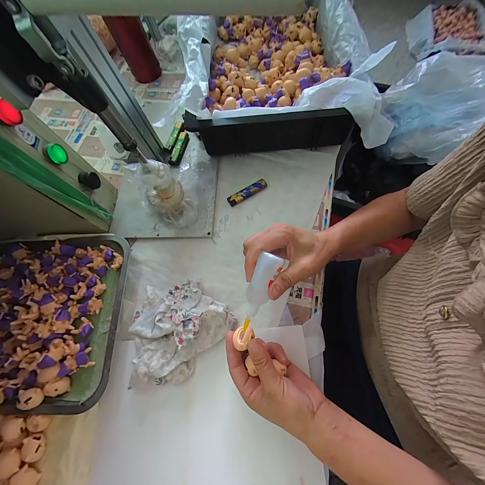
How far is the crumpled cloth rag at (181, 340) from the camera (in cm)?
33.6
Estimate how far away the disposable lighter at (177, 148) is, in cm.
47.2
